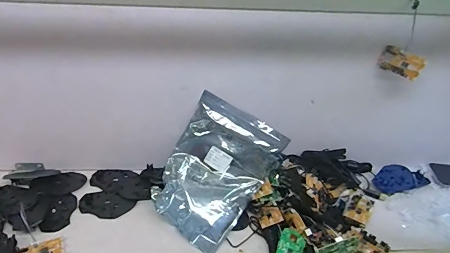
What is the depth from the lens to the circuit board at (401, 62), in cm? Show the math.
Opposite edges: (380, 54), (421, 71)
True size across the view: about 8.5 cm
Apparent size = sqrt((421 - 380)^2 + (71 - 54)^2) = 44 px
Focal length: about 350 px
Distance = focal length * true size / apparent size = 350 * 8.5 / 44 = 67.6 cm
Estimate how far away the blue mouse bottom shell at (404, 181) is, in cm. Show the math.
Opposite edges: (372, 183), (419, 170)
True size across the view: about 11.3 cm
Apparent size = sqrt((419 - 372)^2 + (183 - 170)^2) = 49 px
Distance = focal length * true size / apparent size = 350 * 11.3 / 49 = 80.7 cm
